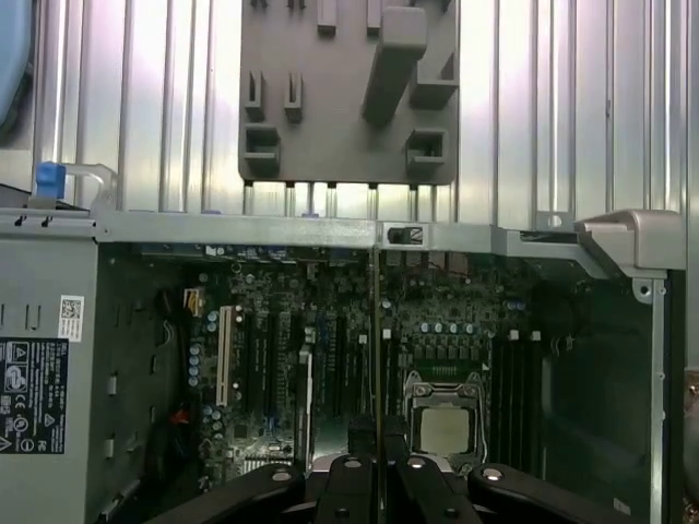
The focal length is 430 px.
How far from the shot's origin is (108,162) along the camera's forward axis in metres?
0.405

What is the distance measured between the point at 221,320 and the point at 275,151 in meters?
0.161

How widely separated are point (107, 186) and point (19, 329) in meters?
0.098

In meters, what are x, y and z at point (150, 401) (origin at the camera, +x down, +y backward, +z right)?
(0.100, -0.325, -0.149)

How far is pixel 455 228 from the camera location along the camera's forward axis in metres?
0.248

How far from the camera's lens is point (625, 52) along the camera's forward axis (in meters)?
0.435

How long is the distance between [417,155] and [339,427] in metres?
0.258

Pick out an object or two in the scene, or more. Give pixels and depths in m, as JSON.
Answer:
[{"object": "fixture", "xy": [328, 120], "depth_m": 0.411}]

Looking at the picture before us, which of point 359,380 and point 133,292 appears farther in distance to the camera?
point 359,380

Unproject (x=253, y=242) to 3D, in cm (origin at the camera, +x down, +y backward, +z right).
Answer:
(-1.4, -24.2, -5.2)

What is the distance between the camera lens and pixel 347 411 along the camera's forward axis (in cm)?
38.8

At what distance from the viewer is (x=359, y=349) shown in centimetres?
39.2

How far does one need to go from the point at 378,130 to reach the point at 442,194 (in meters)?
0.088

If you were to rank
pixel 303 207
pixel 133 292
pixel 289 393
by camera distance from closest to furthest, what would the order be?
1. pixel 133 292
2. pixel 289 393
3. pixel 303 207

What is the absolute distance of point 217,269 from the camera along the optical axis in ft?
1.279

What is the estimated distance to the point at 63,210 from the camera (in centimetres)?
24.7

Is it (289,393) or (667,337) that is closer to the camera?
(667,337)

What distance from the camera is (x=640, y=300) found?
0.838ft
